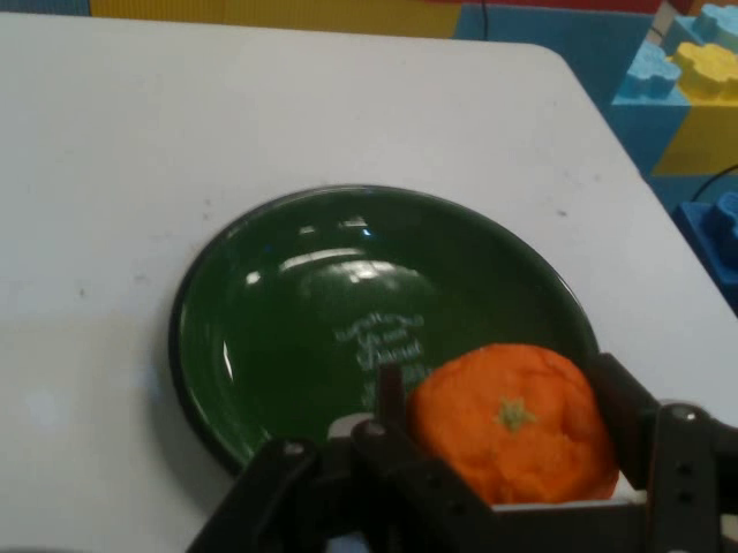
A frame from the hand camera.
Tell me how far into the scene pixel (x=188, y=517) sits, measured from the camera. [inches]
12.1 inches.

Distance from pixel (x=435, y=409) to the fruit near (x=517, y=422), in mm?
19 millimetres.

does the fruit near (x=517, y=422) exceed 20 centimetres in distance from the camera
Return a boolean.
False

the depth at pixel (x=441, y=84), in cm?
58.4 centimetres.

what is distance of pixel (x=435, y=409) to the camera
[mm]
162 millimetres.

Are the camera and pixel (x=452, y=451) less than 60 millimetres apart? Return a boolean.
False

